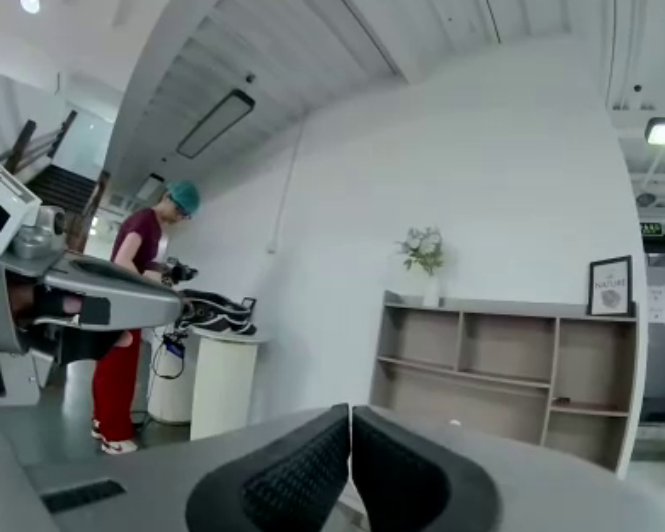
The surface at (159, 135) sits 256.5 centimetres from the camera.
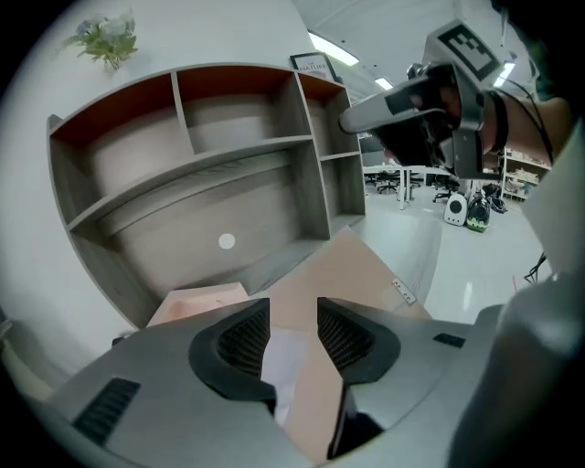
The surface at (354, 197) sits 62.5 centimetres from the camera.
